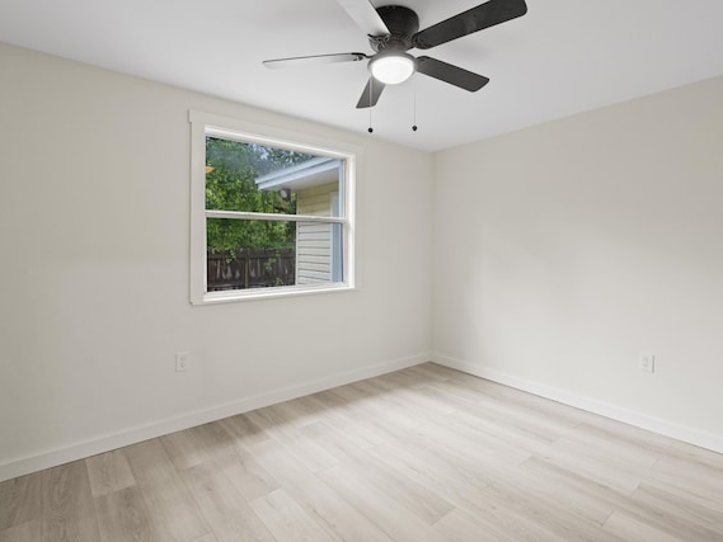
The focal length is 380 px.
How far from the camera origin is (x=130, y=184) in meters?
2.49

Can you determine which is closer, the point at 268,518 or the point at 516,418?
the point at 268,518

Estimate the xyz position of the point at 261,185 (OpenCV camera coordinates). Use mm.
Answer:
(-822, -702, 3161)

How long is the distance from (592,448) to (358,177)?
9.29ft

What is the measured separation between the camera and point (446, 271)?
414 cm

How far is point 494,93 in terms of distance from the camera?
2.63 metres

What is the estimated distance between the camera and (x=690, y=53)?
206 cm

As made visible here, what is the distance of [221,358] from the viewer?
2868mm

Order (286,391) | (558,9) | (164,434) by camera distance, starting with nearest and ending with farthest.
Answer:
(558,9) < (164,434) < (286,391)

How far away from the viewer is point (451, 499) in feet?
6.29

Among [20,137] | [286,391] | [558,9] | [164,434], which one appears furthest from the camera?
[286,391]

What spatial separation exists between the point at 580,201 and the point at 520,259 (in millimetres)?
698

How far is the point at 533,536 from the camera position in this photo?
1.66 m

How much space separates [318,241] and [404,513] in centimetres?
235

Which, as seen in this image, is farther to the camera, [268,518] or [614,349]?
[614,349]

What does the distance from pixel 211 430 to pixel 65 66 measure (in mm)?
2434

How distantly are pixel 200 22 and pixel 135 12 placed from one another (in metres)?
0.28

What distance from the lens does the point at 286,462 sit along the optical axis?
227 cm

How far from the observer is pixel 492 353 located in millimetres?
3673

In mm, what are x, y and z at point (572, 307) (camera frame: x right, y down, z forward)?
(1739, 303, 3051)

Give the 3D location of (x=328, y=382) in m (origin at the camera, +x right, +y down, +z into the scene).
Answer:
(-0.29, 1.01, 3.45)

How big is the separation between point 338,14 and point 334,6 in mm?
57

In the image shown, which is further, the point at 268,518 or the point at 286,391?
the point at 286,391
